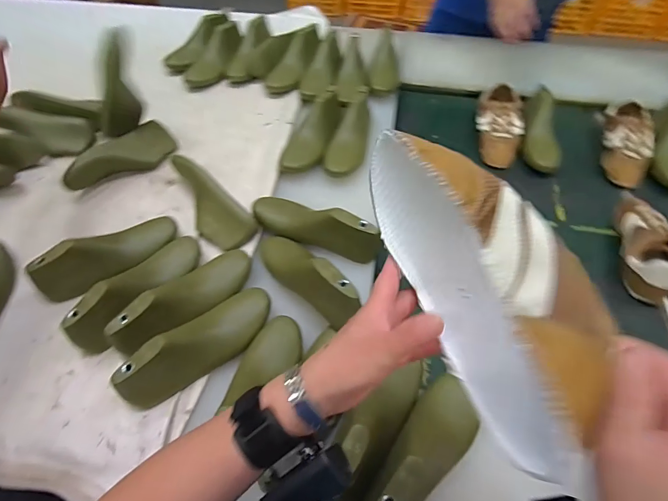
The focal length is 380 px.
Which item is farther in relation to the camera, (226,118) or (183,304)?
(226,118)

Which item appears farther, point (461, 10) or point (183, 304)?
point (461, 10)

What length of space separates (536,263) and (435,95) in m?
0.909

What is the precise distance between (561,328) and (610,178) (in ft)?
2.878

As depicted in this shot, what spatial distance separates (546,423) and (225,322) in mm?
454

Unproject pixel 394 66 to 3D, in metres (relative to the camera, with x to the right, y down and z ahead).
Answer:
(0.158, -0.493, 1.052)

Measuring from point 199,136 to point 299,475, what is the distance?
815 mm

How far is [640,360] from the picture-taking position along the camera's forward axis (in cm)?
22.0

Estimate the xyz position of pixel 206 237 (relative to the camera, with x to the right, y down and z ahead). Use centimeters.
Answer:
(-25.2, -2.4, 72.7)

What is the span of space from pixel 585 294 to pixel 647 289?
2.069ft

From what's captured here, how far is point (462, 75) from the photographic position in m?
1.129

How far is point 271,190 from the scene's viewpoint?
0.798 metres

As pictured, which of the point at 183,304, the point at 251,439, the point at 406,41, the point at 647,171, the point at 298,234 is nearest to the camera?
the point at 251,439

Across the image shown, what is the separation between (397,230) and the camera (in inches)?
12.96

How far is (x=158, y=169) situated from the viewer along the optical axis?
82.1cm

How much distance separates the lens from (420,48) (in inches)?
44.58

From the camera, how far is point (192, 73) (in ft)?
3.399

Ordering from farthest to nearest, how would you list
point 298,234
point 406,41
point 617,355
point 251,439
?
point 406,41, point 298,234, point 251,439, point 617,355

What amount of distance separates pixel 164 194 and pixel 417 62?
811 mm

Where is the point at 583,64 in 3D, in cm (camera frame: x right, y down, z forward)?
(72.3, -54.4, 119.8)

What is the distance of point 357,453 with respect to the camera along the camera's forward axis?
45.3cm

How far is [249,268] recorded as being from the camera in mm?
673

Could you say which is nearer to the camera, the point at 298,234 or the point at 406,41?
the point at 298,234
